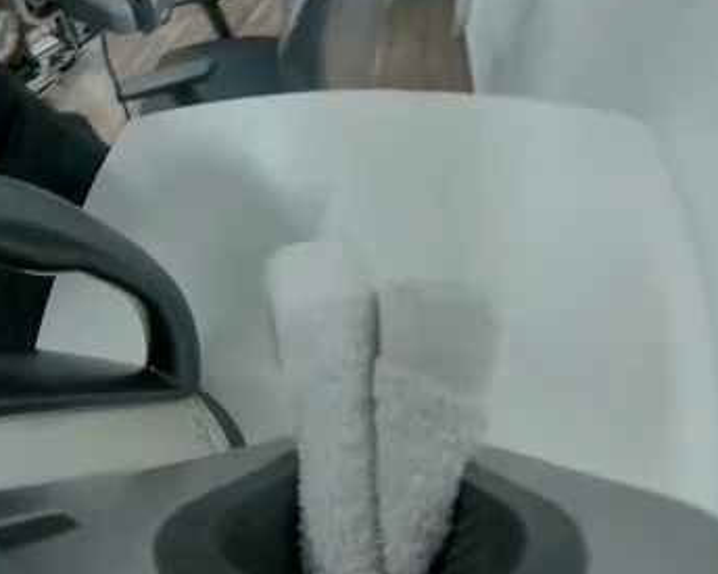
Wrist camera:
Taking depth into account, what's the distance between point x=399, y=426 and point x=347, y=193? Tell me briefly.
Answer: About 205 millimeters, straight-line.
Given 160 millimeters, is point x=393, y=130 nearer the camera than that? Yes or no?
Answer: no
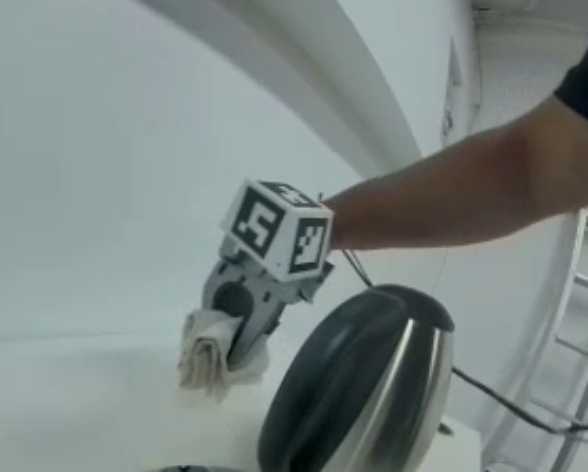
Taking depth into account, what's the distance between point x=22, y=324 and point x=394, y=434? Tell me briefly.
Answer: About 490 millimeters, straight-line.
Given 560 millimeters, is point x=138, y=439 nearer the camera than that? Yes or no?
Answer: yes
